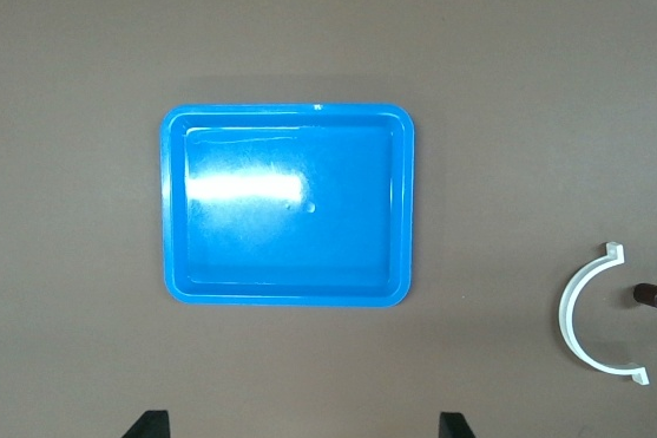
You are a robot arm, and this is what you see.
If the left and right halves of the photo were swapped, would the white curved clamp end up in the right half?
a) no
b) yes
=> a
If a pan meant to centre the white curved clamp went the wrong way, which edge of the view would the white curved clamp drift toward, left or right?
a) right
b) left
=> a
